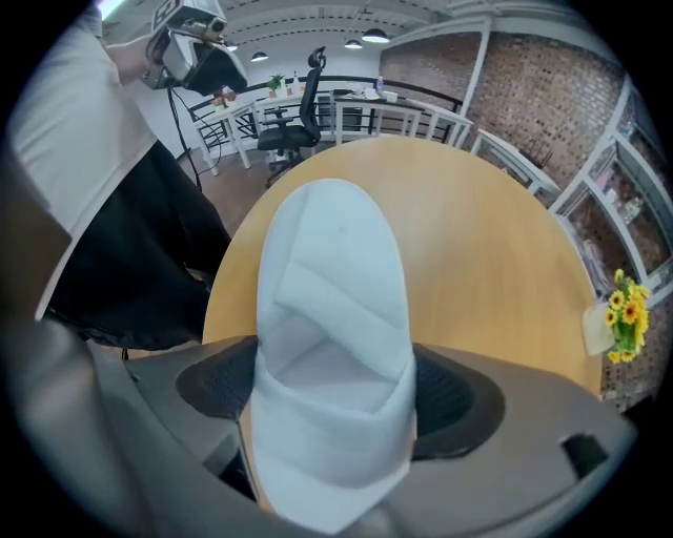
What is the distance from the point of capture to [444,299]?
0.525ft

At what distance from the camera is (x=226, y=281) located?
16.6cm

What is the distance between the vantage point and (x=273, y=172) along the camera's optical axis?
5.651ft

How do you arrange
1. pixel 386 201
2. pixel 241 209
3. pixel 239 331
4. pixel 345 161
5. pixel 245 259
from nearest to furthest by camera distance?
pixel 239 331 → pixel 245 259 → pixel 386 201 → pixel 345 161 → pixel 241 209

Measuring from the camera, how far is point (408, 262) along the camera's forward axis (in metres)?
0.185

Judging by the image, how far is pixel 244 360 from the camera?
2.78 inches

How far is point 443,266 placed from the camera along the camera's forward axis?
0.182 meters

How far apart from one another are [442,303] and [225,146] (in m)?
3.168

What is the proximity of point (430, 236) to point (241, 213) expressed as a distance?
5.295 ft

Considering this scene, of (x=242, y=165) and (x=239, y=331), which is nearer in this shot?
(x=239, y=331)

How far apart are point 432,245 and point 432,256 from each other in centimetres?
2.0

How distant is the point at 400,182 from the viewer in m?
0.270

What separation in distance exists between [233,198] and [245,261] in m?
1.794

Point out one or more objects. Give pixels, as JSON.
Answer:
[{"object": "slipper", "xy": [330, 306]}]

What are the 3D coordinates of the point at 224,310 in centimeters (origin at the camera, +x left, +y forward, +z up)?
(11.5, 14.8, -5.0)

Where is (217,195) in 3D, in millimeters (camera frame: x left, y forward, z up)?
(1356, 1554, 805)

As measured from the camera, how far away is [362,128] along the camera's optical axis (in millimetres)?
2147
